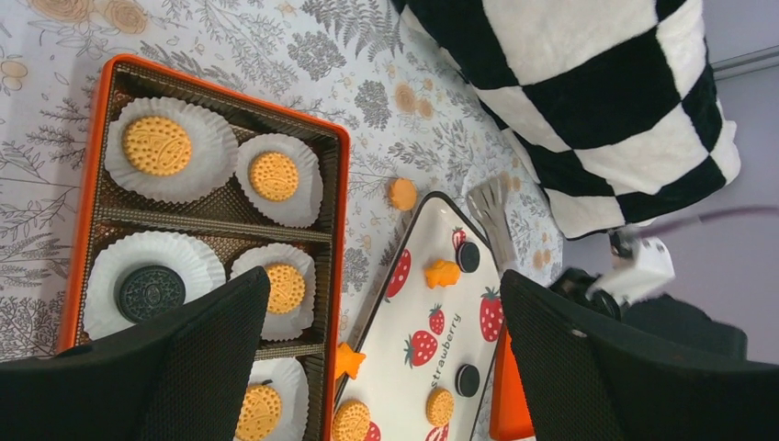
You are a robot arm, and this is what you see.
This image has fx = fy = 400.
### Is it true that the part of the tray located at (218, 225) is anywhere but the right half of the image?
yes

### Suppose the image is cut down the middle and the two halves trade places. Would the part of the tray located at (218, 225) then sit in the left-hand half?
no

